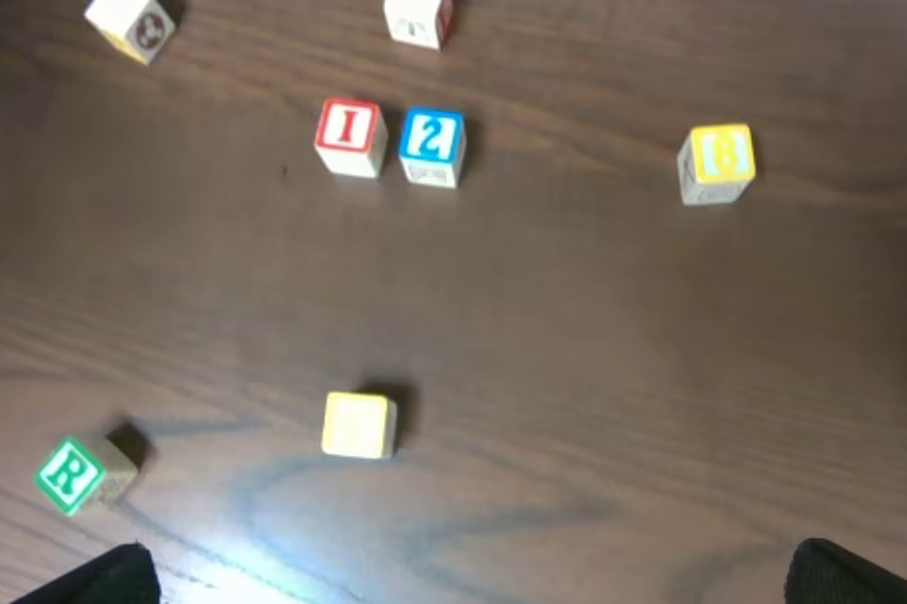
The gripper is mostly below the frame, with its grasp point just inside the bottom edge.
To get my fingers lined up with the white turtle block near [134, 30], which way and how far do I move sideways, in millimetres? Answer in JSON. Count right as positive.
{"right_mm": -195}
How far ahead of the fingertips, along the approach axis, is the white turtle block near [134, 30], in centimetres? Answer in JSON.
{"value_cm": 34.9}
